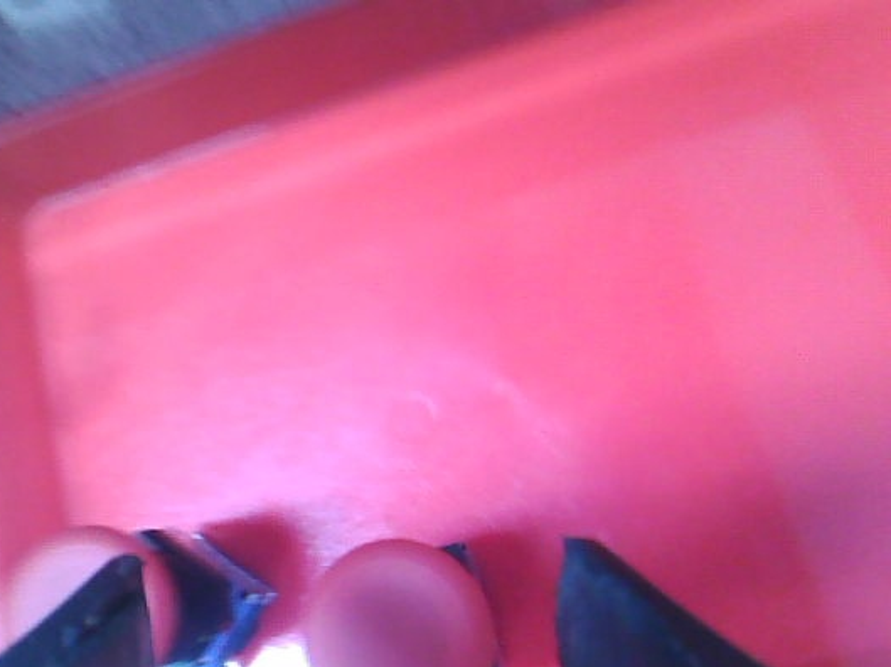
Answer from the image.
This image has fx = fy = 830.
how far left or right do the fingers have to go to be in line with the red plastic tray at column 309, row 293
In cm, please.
1.6 centimetres to the left

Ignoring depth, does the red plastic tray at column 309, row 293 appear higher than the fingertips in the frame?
yes

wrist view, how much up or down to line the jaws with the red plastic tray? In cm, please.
0.6 centimetres up

